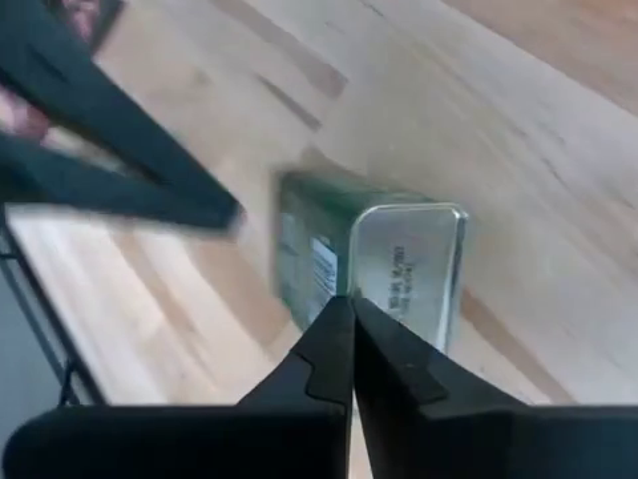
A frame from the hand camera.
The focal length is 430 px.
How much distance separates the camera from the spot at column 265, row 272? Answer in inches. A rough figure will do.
9

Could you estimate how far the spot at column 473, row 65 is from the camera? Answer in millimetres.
162

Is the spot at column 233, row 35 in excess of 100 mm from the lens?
yes

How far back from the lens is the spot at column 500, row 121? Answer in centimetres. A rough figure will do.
16

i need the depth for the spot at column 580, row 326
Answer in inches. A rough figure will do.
6

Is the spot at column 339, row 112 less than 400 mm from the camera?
yes

